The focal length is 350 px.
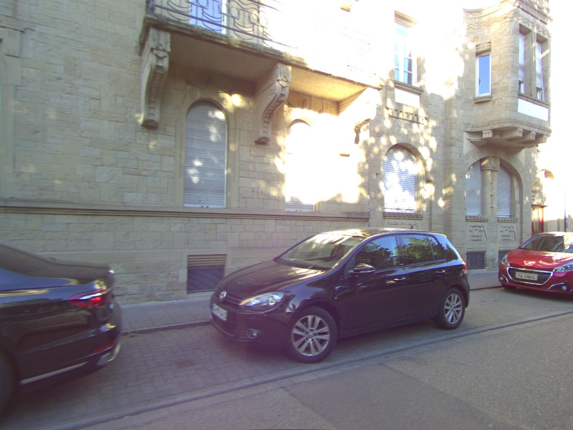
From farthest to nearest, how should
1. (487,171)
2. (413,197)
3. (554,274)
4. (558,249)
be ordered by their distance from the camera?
(487,171)
(413,197)
(558,249)
(554,274)

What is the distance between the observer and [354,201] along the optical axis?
8898 millimetres

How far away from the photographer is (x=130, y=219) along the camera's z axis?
6.33 meters

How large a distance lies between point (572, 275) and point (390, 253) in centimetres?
540

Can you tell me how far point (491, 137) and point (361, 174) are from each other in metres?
5.11

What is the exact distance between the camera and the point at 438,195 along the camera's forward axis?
1100 cm

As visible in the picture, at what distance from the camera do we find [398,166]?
10585mm

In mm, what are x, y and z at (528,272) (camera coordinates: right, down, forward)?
(5541, 1257, 7994)

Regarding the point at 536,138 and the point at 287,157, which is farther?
the point at 536,138

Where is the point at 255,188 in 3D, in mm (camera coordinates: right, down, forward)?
(-664, -539, 7537)

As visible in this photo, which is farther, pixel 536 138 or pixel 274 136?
pixel 536 138

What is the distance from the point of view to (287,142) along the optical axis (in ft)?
27.0

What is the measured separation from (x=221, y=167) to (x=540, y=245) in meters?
8.96

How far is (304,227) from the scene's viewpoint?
8122mm

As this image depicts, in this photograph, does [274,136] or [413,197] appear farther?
[413,197]

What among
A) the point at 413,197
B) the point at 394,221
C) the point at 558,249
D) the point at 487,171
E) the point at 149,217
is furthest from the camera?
the point at 487,171

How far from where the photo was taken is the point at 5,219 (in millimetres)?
5485

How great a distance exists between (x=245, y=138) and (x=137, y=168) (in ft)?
7.39

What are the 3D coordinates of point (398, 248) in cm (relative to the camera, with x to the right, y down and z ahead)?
(156, 45, 490)

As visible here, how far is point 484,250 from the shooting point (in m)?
11.9

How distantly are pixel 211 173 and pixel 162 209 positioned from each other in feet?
4.34

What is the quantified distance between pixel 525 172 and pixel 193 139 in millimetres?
12230

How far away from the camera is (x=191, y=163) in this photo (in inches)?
280
